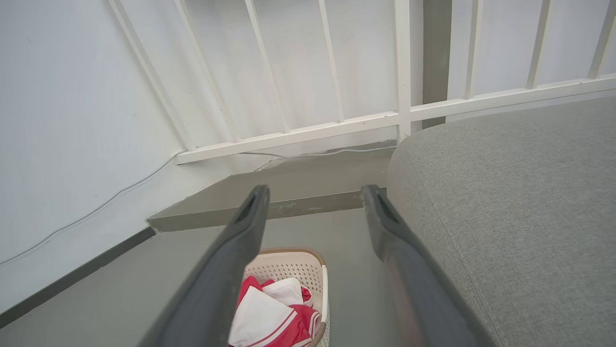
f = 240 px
(1) In three-dimensional space, how far apart are the surface at (300, 67) and the laundry basket near (293, 264)?
A: 130 cm
B: 44 cm
C: 26 cm
D: 76 cm
Solution: D
(2) Give me the range from the camera to the surface at (476, 51).
A: 35 cm
B: 66 cm
C: 124 cm
Solution: B
(3) How far does the surface at (423, 216) lie from the point of view of this shot?
A: 46 cm
B: 65 cm
C: 33 cm
D: 91 cm
Solution: C
(4) What's the range from the camera to the surface at (532, 264)?
A: 20 cm
B: 44 cm
Solution: A
(5) How far away from the viewer does the laundry basket near (293, 264) sit?
A: 38 cm
B: 56 cm
C: 26 cm
D: 83 cm
Solution: B
